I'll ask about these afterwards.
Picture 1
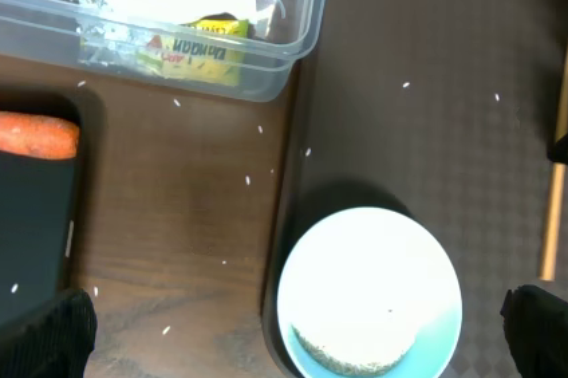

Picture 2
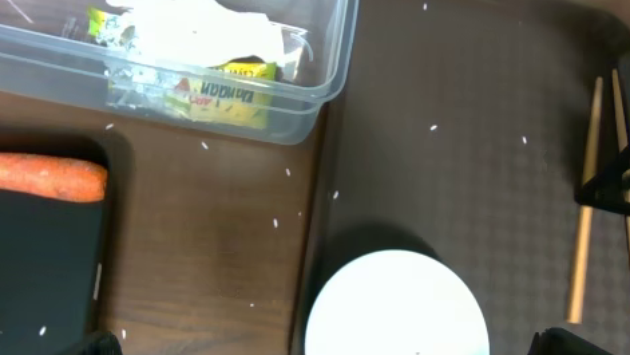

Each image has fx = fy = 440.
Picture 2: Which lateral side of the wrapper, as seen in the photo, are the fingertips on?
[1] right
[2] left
[1]

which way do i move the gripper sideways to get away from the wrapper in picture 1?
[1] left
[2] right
[2]

